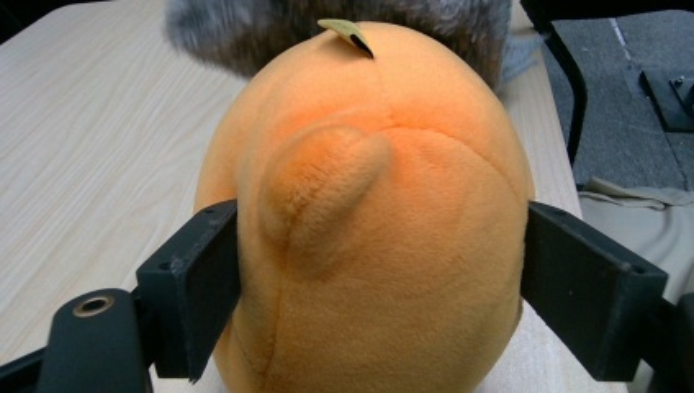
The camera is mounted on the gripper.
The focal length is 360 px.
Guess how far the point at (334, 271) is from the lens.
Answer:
The point at (334, 271) sits about 71 mm away.
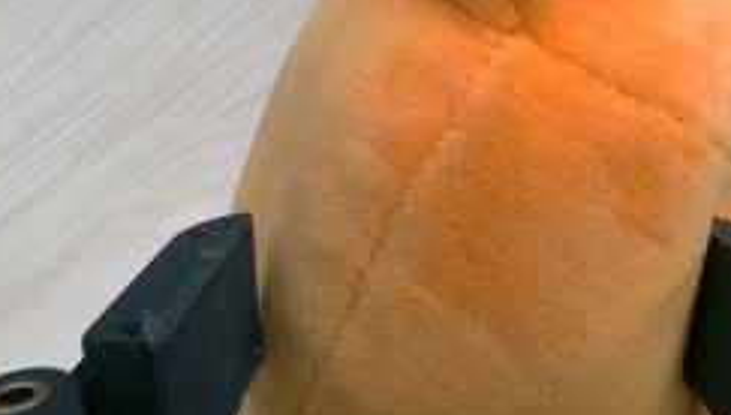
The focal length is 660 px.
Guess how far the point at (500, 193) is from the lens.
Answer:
The point at (500, 193) sits about 75 mm away.
